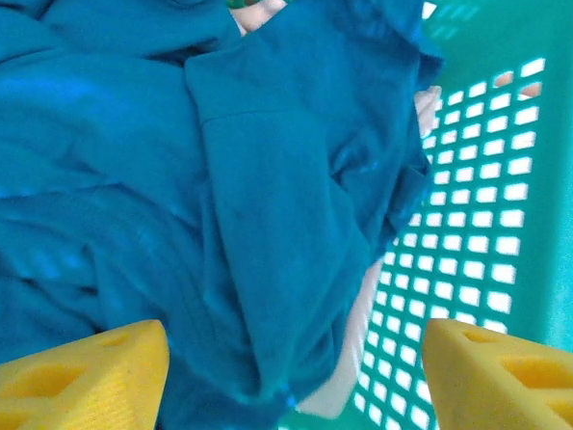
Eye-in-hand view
Q: Side offset from my fingertips to the off-white t-shirt at (357, 337)?
A: Lining my fingers up with the off-white t-shirt at (357, 337) takes a sideways move of 3.2 cm right.
Q: What 3D move, in the hand's own frame, puts the fingertips on the teal t-shirt at (173, 160)?
A: The end effector reaches the teal t-shirt at (173, 160) with its fingertips after moving 4.4 cm left, 2.4 cm up and 6.1 cm forward.
Q: If the gripper were to line up with the basket at (481, 238), would it shift left or right?
A: To reach the basket at (481, 238), the hand has to go right.
Q: how far forward along the gripper's axis is the basket at (481, 238) relative to the finger tips
A: The along-axis distance from the fingertips to the basket at (481, 238) works out to 6.1 cm.
